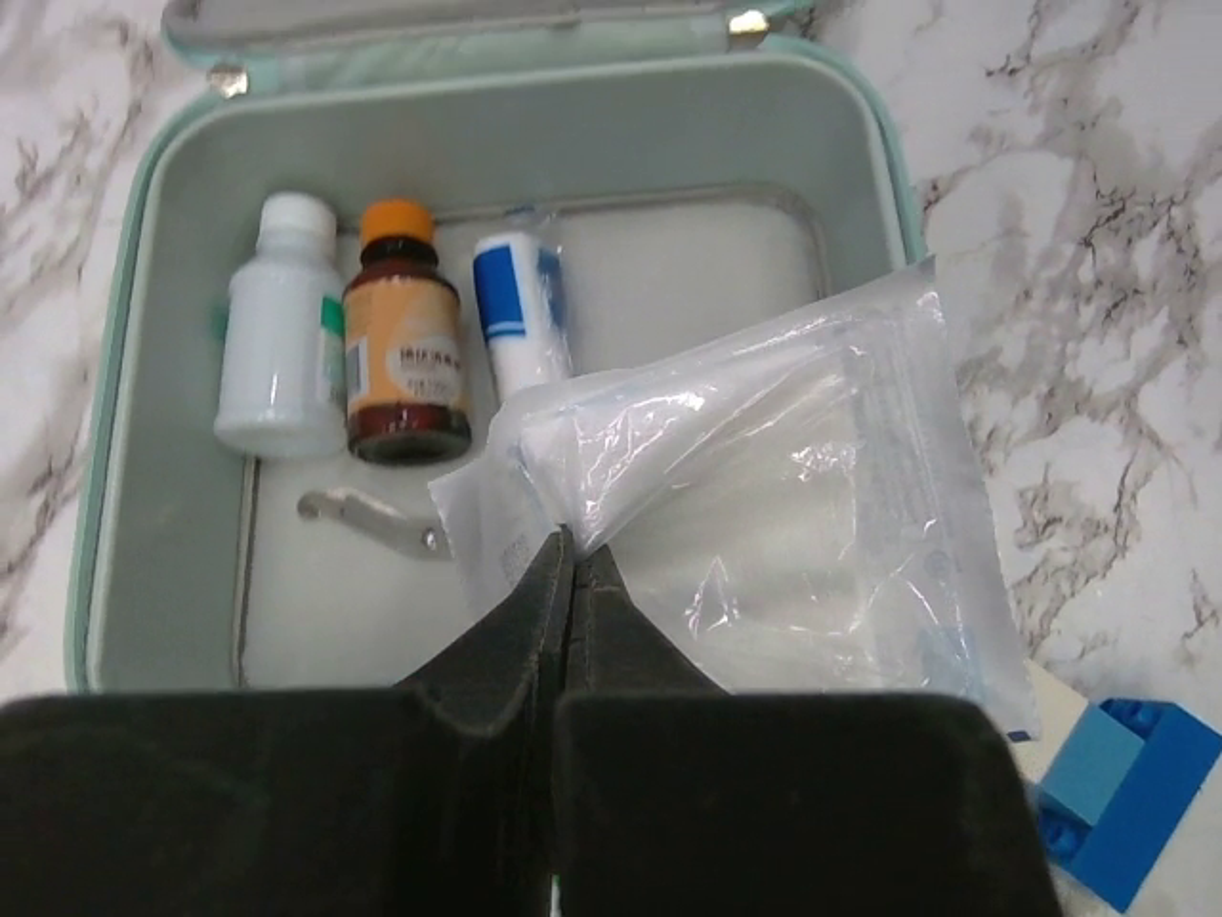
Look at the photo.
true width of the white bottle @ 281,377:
4 centimetres.
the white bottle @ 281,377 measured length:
10 centimetres.
